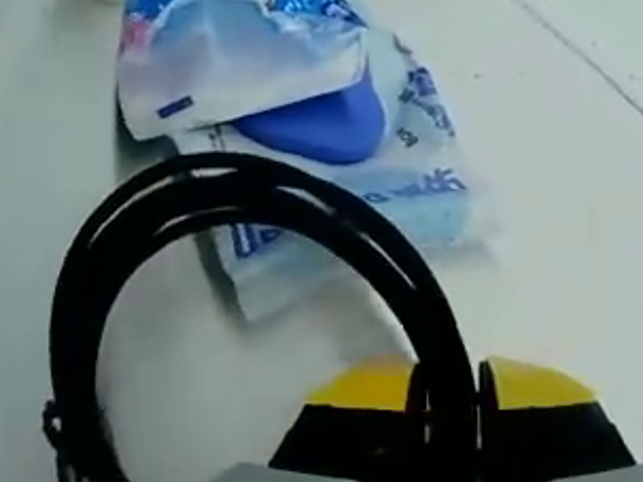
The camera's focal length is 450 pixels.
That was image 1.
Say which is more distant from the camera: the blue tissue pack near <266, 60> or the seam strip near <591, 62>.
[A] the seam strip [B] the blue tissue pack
[A] the seam strip
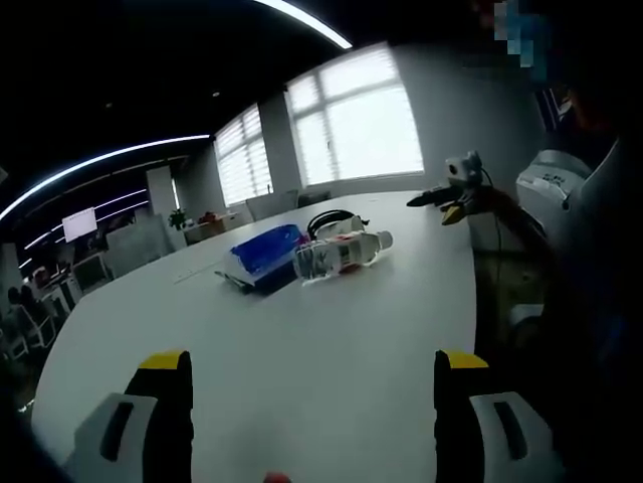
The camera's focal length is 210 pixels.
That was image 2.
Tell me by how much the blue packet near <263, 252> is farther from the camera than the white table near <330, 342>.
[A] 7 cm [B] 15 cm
[B] 15 cm
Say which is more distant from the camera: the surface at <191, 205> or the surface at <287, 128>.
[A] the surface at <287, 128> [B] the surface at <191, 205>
[B] the surface at <191, 205>
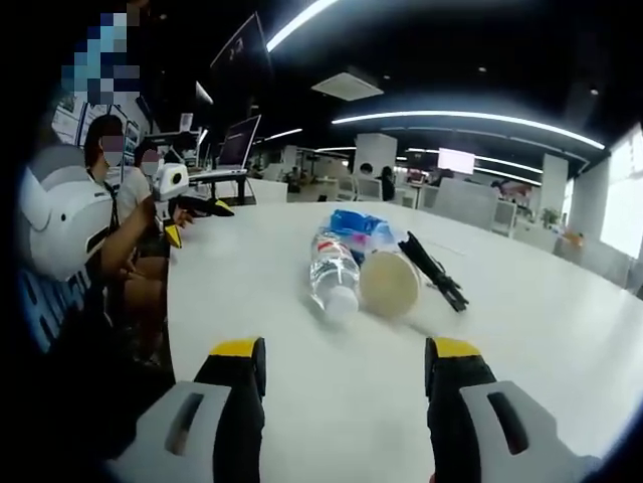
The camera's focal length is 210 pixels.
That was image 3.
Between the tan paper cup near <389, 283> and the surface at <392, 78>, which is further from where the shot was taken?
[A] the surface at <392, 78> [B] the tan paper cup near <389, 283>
[A] the surface at <392, 78>
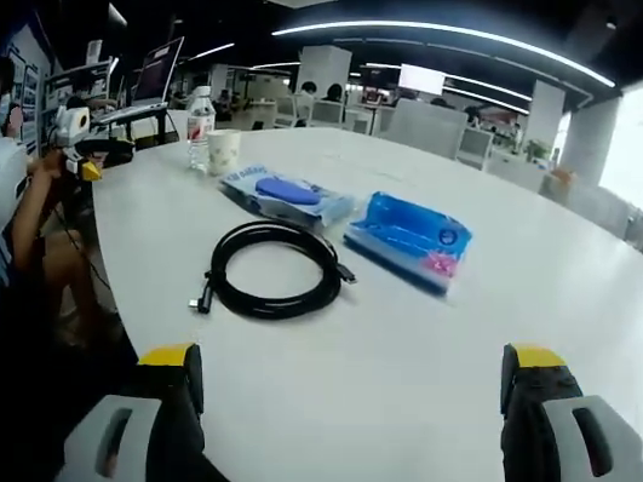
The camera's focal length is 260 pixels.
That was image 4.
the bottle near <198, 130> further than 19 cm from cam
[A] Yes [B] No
[A] Yes
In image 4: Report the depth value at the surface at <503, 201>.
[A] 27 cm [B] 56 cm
[B] 56 cm
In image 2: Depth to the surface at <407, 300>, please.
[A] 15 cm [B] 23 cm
[B] 23 cm
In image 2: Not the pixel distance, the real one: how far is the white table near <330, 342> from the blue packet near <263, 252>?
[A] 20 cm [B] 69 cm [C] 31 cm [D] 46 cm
[A] 20 cm
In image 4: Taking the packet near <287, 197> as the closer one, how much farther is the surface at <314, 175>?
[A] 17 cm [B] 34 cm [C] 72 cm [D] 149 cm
[A] 17 cm
